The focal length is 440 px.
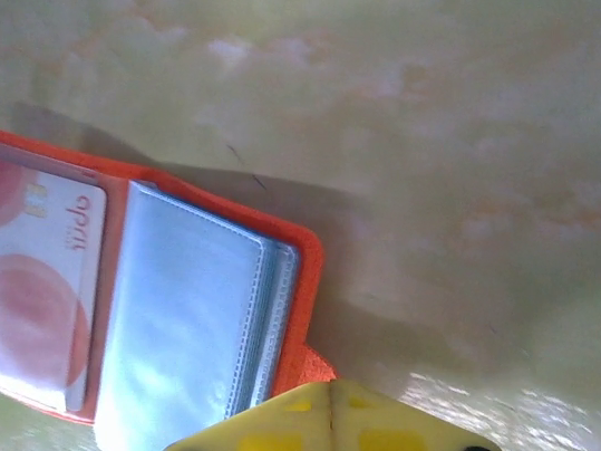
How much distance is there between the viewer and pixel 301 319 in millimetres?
125

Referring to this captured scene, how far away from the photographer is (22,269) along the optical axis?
0.521 feet

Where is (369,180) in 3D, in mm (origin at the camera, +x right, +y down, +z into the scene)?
(19, -13, 120)

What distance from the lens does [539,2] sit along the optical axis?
0.099 meters

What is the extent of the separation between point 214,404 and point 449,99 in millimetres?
105

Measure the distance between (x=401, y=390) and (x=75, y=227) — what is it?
0.389ft

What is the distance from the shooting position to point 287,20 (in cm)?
12.7

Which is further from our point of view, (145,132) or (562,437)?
(145,132)

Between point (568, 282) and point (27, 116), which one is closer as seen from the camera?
point (568, 282)

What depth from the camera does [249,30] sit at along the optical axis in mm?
132

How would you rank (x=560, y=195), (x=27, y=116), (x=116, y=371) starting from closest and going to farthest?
(x=560, y=195) < (x=116, y=371) < (x=27, y=116)

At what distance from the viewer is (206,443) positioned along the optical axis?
67 millimetres

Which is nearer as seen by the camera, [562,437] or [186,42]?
[562,437]

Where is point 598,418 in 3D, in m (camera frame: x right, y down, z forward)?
(0.073, 0.047, 0.101)

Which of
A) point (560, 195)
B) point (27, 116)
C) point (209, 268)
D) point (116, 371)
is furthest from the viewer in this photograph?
point (27, 116)

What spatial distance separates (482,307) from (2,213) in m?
0.163

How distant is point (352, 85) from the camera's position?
4.73 inches

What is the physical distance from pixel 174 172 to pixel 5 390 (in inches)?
4.31

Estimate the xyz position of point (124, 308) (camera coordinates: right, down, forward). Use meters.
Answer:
(-0.056, 0.027, 0.141)

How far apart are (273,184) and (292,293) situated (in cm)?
3.5

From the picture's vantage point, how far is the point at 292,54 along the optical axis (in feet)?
0.416

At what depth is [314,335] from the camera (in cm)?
13.2

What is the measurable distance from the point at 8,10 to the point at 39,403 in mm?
152
